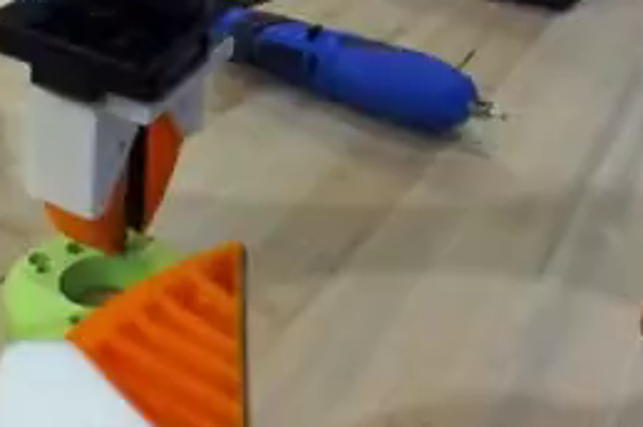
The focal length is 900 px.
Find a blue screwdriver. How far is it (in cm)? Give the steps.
Position in the image: (378, 78)
Opposite edges: (345, 105), (365, 41)
Apparent size = sqrt((365 - 345)**2 + (105 - 41)**2) = 67 px
Physical size ~ 4.3 cm
Depth = focal length * physical size / apparent size = 900 * 4.3 / 67 = 57.8 cm
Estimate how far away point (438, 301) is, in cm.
45.0
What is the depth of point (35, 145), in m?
0.363
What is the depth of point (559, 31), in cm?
73.8
